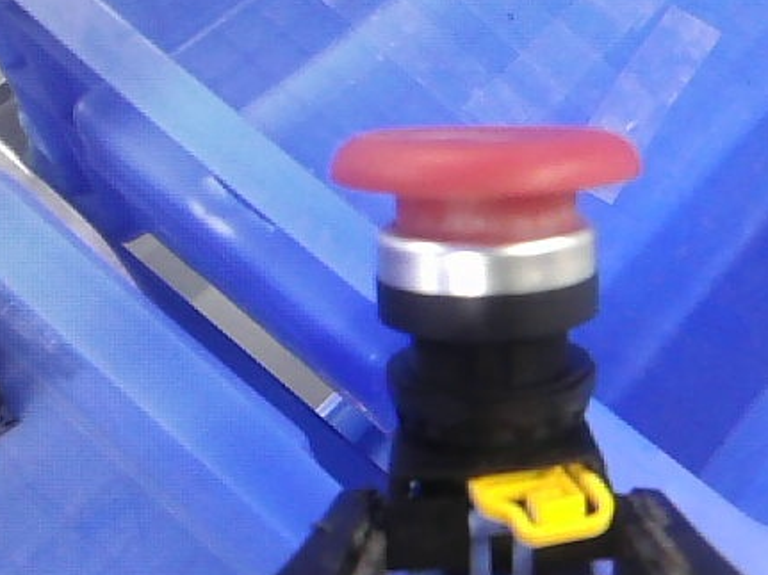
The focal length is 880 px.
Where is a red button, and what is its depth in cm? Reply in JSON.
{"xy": [467, 184], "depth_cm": 10.5}
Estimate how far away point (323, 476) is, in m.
0.19
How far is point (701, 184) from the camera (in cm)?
41.6
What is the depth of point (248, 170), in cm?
20.2
